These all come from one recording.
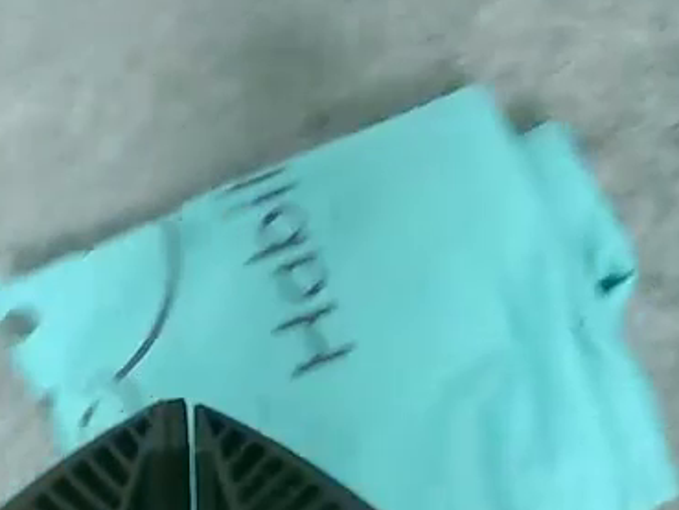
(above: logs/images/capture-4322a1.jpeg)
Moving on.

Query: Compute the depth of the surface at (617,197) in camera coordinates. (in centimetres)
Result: Roughly 27.8 cm from the viewpoint.
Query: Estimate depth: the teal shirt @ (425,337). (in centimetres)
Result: About 24.9 cm from the camera.
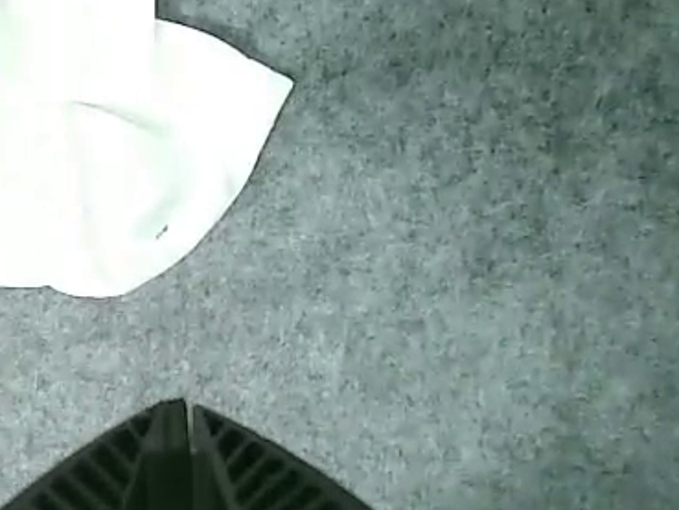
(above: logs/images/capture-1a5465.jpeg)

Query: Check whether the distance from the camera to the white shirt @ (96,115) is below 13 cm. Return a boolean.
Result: false
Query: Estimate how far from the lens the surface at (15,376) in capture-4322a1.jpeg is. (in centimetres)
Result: The surface at (15,376) in capture-4322a1.jpeg sits about 24.9 cm away.
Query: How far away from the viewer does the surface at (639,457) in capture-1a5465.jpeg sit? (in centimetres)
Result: The surface at (639,457) in capture-1a5465.jpeg sits about 24.2 cm away.
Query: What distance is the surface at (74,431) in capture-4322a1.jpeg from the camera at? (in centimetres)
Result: The camera is 24.4 cm from the surface at (74,431) in capture-4322a1.jpeg.
